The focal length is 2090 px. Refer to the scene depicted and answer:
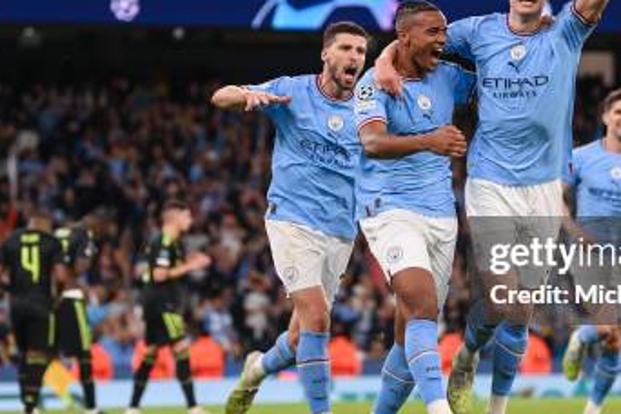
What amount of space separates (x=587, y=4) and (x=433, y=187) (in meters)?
1.45

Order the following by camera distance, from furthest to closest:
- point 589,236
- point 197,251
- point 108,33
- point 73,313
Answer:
point 108,33 → point 197,251 → point 73,313 → point 589,236

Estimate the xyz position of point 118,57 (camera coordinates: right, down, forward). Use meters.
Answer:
(-3.80, -2.97, 41.46)

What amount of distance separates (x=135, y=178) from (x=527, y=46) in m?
23.4

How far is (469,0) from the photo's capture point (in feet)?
123

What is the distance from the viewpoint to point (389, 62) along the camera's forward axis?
491 inches

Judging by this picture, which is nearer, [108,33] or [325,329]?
[325,329]

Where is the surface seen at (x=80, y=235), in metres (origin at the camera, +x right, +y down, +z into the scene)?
(-2.54, 0.31, 23.22)

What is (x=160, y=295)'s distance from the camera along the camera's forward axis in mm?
23265

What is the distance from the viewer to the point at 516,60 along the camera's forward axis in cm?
1281

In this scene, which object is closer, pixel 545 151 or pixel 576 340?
pixel 545 151

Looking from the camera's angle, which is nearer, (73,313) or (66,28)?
(73,313)

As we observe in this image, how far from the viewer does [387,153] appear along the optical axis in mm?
11996

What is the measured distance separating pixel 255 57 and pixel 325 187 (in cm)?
2867

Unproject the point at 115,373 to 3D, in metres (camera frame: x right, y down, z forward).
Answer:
(-2.84, 2.42, 30.61)

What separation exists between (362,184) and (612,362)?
585 centimetres

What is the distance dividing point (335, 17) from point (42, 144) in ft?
18.4

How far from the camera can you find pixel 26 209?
33.7 meters

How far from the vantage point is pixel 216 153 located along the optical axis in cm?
3739

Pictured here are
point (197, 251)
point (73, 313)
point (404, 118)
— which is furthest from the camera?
point (197, 251)

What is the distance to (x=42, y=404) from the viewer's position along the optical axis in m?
29.3

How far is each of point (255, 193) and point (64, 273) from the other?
12.5 m

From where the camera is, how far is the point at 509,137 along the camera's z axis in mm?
12940
